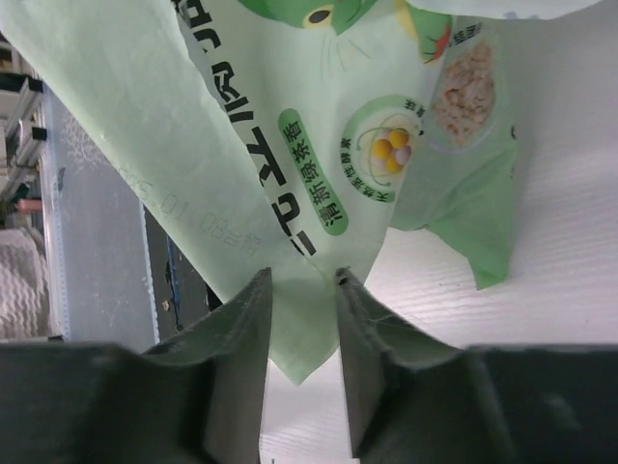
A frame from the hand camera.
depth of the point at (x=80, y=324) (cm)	65
